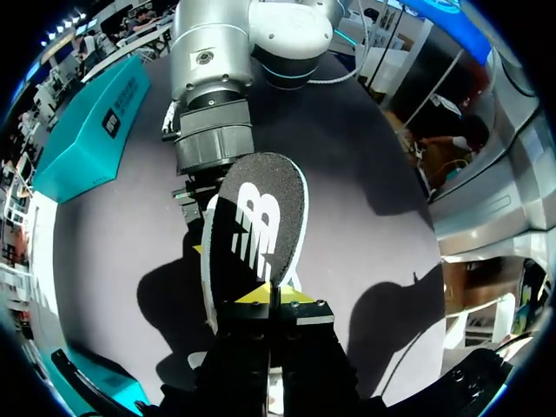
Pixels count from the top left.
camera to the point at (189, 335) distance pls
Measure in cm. 20.5
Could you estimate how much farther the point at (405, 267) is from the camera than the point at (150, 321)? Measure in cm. 5.2
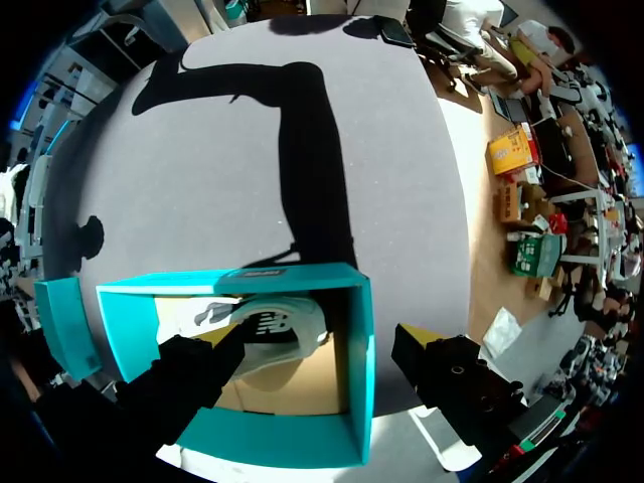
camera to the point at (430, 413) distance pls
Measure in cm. 60.4
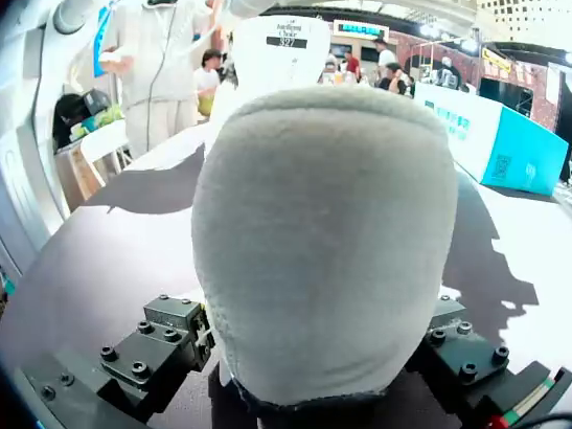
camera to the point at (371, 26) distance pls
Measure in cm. 399.0
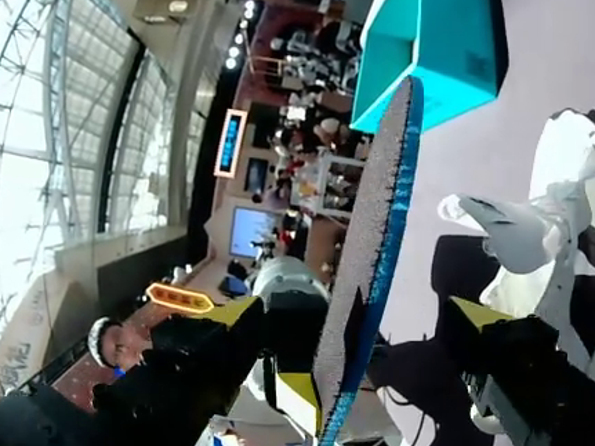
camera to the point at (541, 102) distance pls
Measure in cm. 23.2
